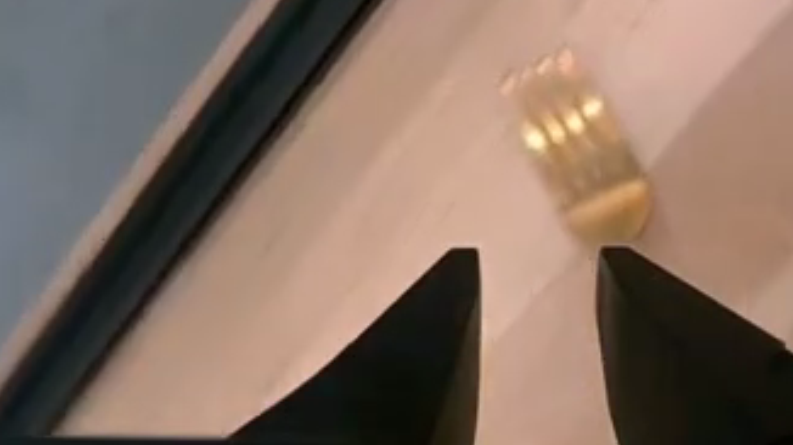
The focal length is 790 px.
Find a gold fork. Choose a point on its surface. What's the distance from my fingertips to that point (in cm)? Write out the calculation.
Where the fingertips would meet: pixel (534, 279), depth ≈ 11.0 cm
Gold fork: pixel (580, 151), depth ≈ 23.8 cm
Forward = object depth - fingertip depth = 23.8 - 11.0 = 12.8 cm
Right of the fingertips ≈ 2.6 cm
Down from the fingertips ≈ -1.6 cm
Total distance = √(forward² + right² + down²) = √(12.8² + 2.6² + (-1.6)²) = 13.2 cm
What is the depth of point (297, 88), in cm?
26.0
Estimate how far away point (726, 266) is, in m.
0.230
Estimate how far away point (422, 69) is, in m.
0.254
